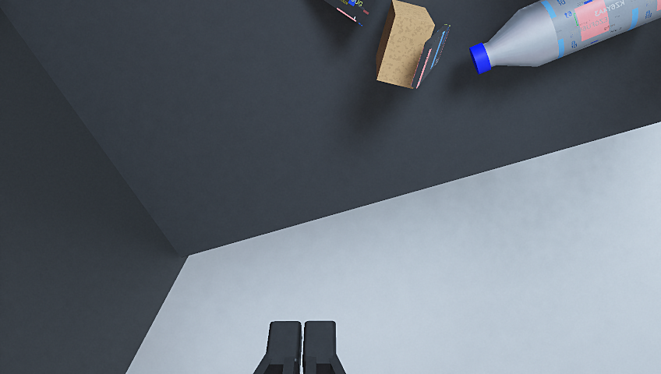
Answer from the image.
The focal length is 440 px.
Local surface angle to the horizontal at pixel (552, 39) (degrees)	1
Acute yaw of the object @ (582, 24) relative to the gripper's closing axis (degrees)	25
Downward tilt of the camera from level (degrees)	58
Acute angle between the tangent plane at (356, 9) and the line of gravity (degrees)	62
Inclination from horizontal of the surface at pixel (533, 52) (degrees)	28
